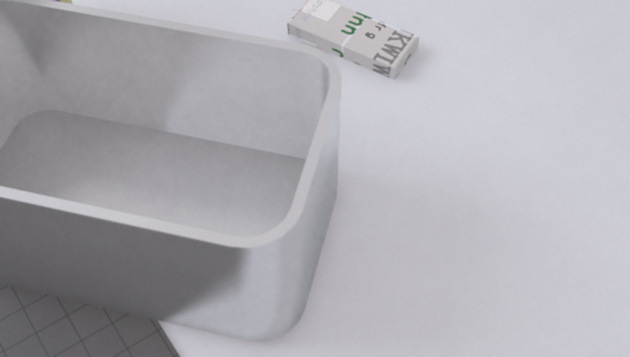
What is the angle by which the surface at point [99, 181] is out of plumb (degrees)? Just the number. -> 90
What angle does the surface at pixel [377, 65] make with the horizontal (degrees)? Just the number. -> 90
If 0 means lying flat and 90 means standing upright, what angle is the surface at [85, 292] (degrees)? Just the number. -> 90
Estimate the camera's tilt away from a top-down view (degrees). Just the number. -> 36
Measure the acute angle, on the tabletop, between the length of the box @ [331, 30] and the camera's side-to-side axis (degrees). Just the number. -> 31
